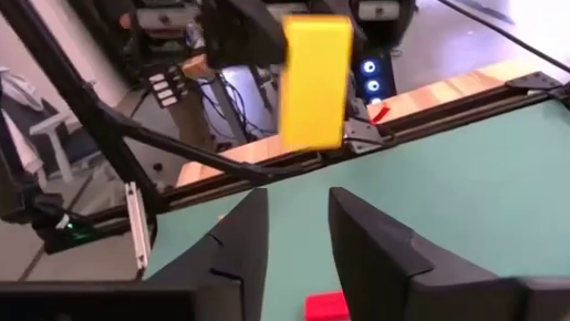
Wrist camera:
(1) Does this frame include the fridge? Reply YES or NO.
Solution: NO
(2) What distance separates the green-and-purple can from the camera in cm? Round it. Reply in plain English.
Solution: I can't see the green-and-purple can here.
